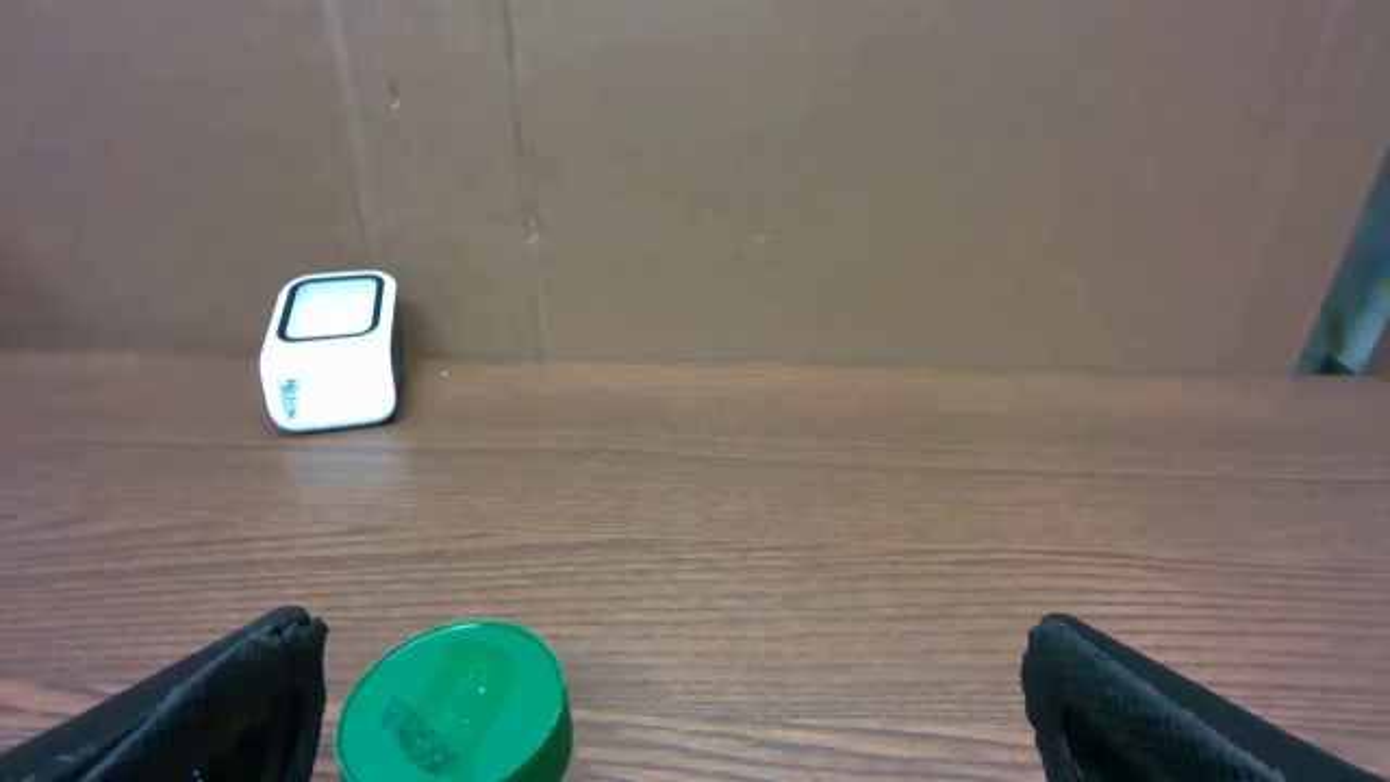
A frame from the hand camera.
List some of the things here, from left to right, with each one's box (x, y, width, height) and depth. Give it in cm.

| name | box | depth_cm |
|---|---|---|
| white electronic device | [258, 272, 146, 160] | 50.7 |
| green cylinder | [334, 621, 239, 161] | 21.0 |

